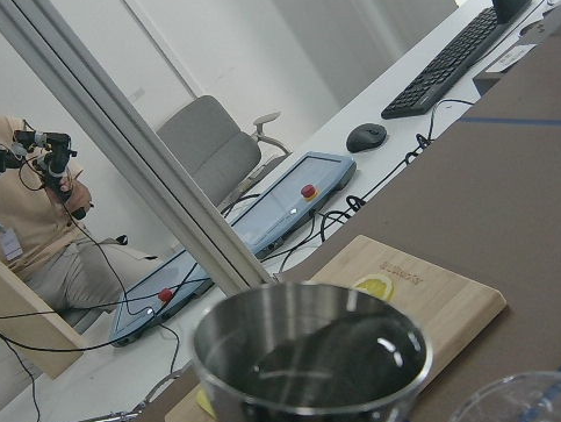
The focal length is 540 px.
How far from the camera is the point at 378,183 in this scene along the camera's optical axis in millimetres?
1047

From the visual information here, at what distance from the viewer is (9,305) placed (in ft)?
3.86

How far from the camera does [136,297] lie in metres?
1.22

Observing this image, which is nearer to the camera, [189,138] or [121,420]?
[121,420]

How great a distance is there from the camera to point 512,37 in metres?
1.19

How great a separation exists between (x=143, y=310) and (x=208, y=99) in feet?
5.13

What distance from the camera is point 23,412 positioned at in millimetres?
1195

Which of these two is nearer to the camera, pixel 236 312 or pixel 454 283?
pixel 236 312

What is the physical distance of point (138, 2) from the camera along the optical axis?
2436 mm

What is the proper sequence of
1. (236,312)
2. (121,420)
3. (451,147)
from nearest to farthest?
1. (236,312)
2. (451,147)
3. (121,420)

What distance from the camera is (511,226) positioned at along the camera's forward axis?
0.56 meters

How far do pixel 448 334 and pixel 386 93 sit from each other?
103.0cm

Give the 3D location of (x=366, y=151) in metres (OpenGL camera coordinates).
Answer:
(0.187, 0.129, -1.190)

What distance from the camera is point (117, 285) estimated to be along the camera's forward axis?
1467 millimetres

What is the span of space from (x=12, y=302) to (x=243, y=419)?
114.3cm

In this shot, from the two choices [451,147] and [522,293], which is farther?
[451,147]

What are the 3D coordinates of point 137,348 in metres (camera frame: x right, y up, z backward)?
(-0.295, -0.284, -1.102)

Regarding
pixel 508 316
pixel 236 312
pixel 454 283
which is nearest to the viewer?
pixel 236 312

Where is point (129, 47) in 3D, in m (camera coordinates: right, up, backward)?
(-0.688, 0.746, -2.444)

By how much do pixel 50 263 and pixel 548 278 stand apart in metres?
1.46

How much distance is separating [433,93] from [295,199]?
37.7 centimetres

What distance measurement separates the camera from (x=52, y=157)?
3.997 ft

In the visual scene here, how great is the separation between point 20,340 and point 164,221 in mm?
754
